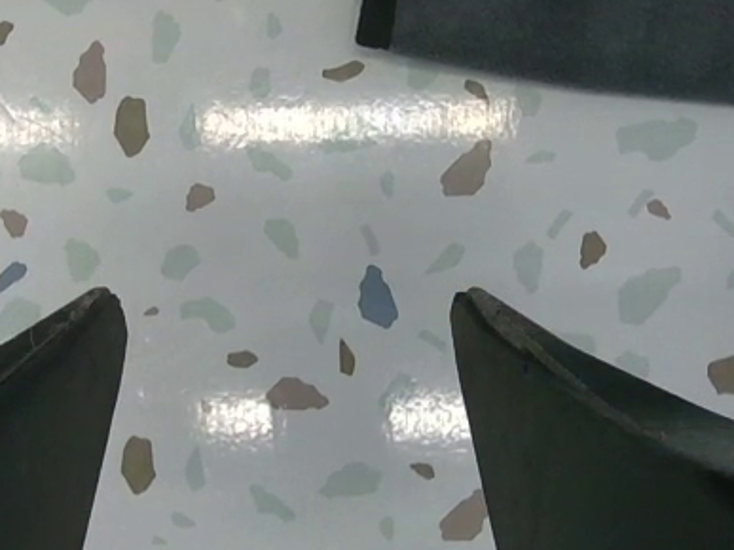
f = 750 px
If I'm looking through this camera, how far away is the spot at (404,128)? (Unit: millimeters) Roughly is fine. Answer: The spot at (404,128) sits about 252 millimetres away.
How far off is the spot at (408,27) from whoever took this picture? (Unit: millimeters) Roughly is fine. Answer: Its depth is about 232 millimetres.
What's the distance from my viewpoint to the spot at (8,442)? (Unit: millimeters) Roughly is fine. Answer: Around 89 millimetres.
